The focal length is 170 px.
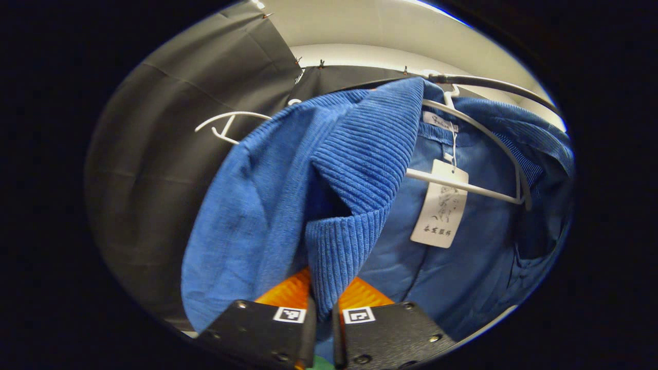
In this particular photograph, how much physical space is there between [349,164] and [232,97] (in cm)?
70.4

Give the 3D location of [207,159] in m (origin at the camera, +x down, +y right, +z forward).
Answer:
(-0.121, -0.453, 0.487)

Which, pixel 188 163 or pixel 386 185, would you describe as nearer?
pixel 386 185

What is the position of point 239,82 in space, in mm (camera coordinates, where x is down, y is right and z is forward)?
(-513, -380, 489)

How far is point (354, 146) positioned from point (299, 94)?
36.44 inches

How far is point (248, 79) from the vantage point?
0.52 metres

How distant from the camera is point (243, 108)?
1.872 feet

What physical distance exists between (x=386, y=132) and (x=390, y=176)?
0.099 feet

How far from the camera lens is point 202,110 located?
398 millimetres

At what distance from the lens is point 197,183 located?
466 mm

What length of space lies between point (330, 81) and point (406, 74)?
0.45m

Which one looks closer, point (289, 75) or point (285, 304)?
point (285, 304)

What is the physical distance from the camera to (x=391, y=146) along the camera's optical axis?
0.284 feet

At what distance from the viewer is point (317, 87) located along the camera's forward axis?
2.515 ft

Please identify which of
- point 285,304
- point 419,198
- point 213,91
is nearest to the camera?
point 285,304

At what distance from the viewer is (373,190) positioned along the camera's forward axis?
0.09 meters

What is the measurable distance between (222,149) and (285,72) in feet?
2.07

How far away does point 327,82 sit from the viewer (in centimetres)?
75.7

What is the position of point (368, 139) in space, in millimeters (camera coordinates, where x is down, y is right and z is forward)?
(-32, 23, 90)

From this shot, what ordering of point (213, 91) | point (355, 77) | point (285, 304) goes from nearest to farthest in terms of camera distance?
point (285, 304) < point (213, 91) < point (355, 77)

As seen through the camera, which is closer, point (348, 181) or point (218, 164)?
point (348, 181)

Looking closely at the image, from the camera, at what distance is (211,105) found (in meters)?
0.42

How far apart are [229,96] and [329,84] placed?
54.4 centimetres
